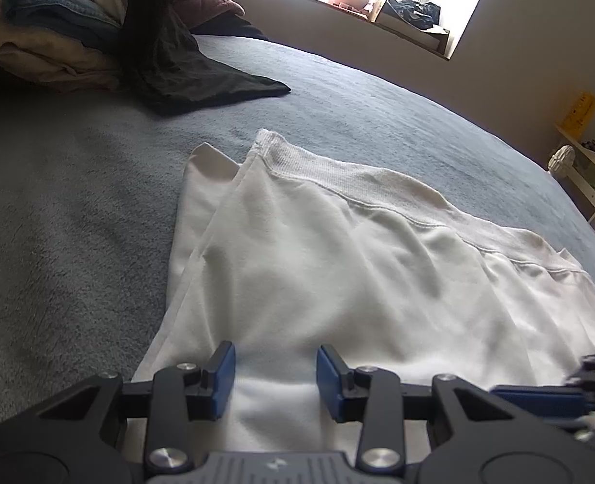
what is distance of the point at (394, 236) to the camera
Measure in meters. Around 0.243 m
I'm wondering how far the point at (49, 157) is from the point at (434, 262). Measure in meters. Around 0.289 m
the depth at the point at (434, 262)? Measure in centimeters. Around 23.6 cm
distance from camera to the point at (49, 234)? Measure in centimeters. Around 16.9 cm
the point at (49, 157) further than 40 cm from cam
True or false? False
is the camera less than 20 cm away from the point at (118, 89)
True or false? False
